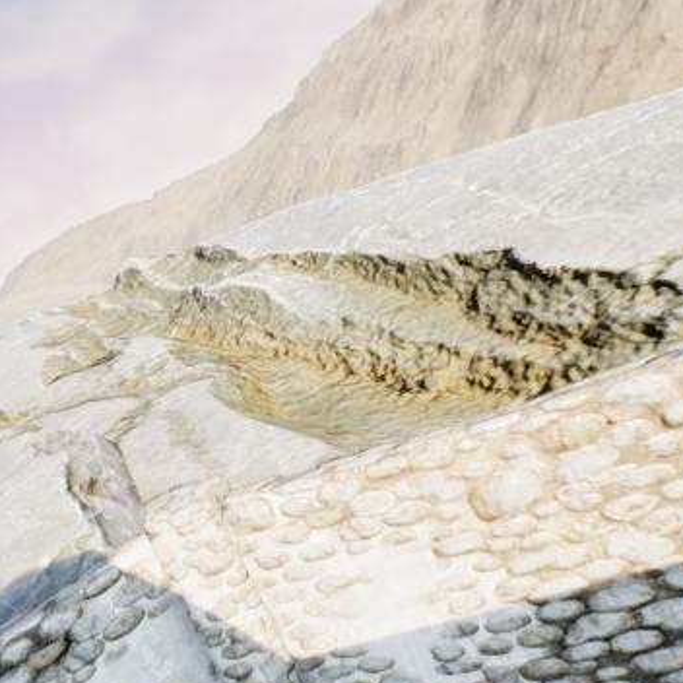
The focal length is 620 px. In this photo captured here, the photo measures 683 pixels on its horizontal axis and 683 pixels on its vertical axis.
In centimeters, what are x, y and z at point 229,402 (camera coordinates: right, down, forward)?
(-172, 92, 915)

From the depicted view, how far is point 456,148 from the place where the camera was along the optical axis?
5510 centimetres

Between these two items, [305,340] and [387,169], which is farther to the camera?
[387,169]

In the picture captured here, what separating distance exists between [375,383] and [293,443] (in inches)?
85.6

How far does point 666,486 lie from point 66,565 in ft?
17.3

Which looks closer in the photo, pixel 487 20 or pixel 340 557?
pixel 340 557

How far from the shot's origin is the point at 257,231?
13082 mm

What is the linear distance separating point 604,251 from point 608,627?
14.5 feet

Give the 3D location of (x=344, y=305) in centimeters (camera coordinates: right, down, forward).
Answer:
(-2, -58, 1016)

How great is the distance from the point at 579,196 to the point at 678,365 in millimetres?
4909

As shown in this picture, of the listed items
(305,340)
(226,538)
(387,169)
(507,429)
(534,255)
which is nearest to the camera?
(507,429)

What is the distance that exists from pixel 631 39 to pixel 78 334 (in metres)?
40.4

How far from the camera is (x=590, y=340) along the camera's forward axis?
25.1 ft

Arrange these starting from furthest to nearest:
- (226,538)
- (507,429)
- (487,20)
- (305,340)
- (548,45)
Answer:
(487,20) > (548,45) > (305,340) > (226,538) > (507,429)

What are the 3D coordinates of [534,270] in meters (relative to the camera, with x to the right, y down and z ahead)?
(2.39, -0.91, 8.46)

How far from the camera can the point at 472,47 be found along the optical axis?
226ft

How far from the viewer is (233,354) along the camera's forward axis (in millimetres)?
10789

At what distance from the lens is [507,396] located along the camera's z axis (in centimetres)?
821

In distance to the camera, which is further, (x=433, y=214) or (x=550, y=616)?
(x=433, y=214)

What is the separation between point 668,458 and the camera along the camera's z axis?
4993 mm

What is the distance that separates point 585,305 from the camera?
308 inches

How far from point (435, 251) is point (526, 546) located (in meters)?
5.34

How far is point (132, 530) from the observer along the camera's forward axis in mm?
6704
